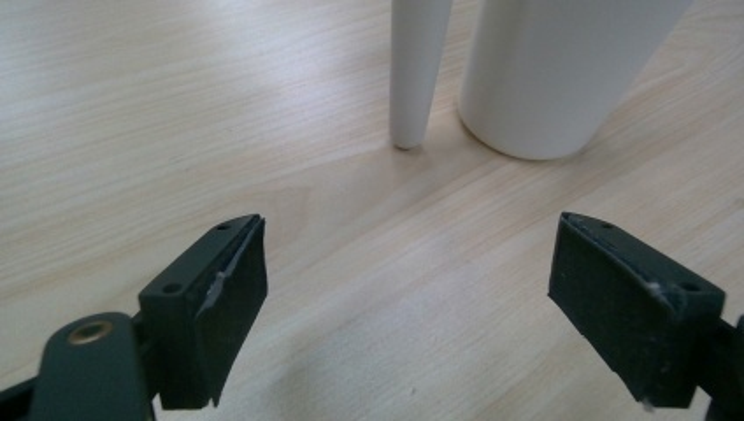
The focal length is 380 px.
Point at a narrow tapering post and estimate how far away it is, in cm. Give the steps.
Location: (418, 72)
Endpoints: (390, 73), (437, 74)
Size in pixels = √((437 - 390)² + (74 - 73)²) = 47 px
Physical size ≈ 1.8 cm
Distance = focal length × physical size / size in pixels = 380 × 1.8 / 47 = 14.6 cm
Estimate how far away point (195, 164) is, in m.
0.18
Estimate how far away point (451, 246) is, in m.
0.16
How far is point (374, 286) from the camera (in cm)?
14.7
